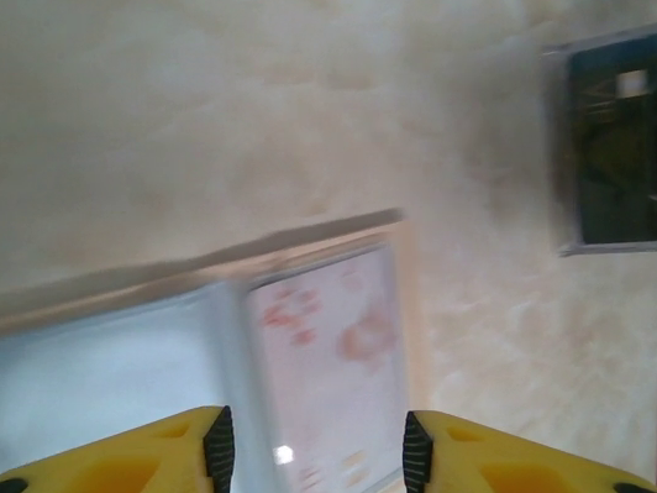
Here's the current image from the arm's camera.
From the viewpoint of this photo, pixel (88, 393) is 0.124 m away.
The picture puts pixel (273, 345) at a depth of 0.153 m.
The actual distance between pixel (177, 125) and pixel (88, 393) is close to 0.076 m.
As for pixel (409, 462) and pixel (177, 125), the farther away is pixel (177, 125).
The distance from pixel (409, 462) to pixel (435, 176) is 0.131 m.
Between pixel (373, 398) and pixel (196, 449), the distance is 0.115 m.
